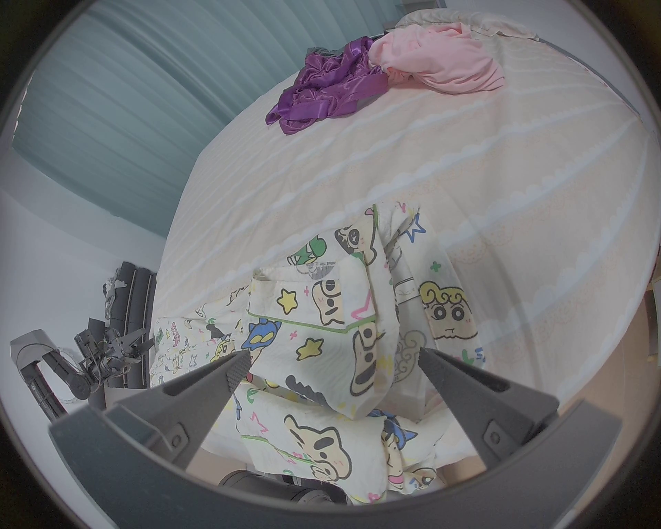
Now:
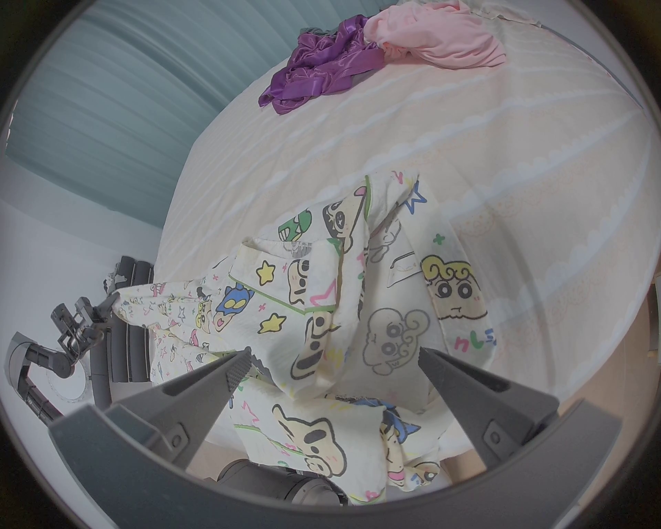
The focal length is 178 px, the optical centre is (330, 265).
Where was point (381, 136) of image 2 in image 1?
[384, 165]
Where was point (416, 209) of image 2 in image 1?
[416, 238]
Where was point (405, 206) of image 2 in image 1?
[406, 235]
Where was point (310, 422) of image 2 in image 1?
[320, 430]
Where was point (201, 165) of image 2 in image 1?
[208, 178]
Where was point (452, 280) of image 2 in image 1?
[446, 304]
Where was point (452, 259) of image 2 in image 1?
[447, 285]
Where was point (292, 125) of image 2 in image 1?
[299, 147]
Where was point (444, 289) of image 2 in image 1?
[439, 312]
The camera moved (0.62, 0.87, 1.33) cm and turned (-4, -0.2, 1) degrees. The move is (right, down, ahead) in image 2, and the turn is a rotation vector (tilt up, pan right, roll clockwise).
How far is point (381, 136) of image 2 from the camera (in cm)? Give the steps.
Same point in image 1: (384, 165)
Lens distortion: too large to triangulate
Estimated depth ~ 15.6 cm
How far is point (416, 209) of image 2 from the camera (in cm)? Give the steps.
Same point in image 1: (416, 238)
Lens distortion: too large to triangulate
Estimated depth ~ 12.1 cm
